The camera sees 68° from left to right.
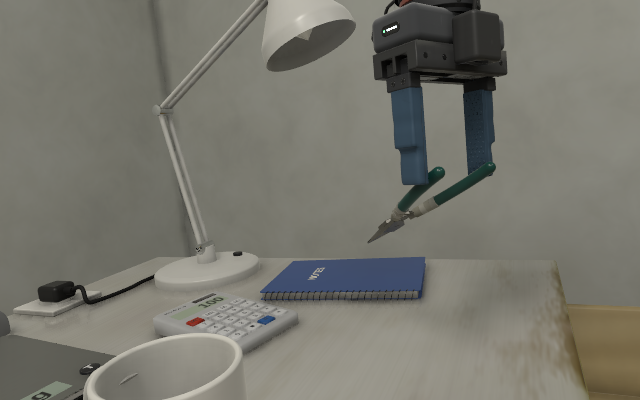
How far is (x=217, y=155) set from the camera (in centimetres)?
172.6

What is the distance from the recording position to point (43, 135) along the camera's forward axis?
1.306m

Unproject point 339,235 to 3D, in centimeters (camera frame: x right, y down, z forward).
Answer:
(6.6, 12.0, 159.1)

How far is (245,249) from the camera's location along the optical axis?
68.79 inches

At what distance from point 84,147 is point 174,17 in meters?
0.598

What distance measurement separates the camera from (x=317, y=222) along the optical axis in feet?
5.298

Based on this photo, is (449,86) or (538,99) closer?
(538,99)

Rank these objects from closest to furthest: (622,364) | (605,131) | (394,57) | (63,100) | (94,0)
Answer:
(394,57), (622,364), (605,131), (63,100), (94,0)

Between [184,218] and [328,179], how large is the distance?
2.063 feet

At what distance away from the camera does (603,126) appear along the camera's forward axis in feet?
4.085

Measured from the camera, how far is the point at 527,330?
460mm

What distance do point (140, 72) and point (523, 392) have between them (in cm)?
162.4

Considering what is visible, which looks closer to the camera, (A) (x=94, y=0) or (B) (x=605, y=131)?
(B) (x=605, y=131)

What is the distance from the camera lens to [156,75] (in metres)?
1.724

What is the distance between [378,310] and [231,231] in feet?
4.173

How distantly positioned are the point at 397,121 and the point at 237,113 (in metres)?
1.368

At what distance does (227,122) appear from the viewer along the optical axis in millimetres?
1687

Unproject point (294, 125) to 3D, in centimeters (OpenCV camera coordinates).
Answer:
(-8.6, -25.1, 158.8)

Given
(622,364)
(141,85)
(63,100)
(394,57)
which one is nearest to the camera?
(394,57)

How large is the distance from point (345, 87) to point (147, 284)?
957mm

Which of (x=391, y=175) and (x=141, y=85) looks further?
(x=141, y=85)

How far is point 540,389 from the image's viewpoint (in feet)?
1.181

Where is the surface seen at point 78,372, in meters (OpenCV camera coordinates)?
(-0.220, 0.157, 0.430)
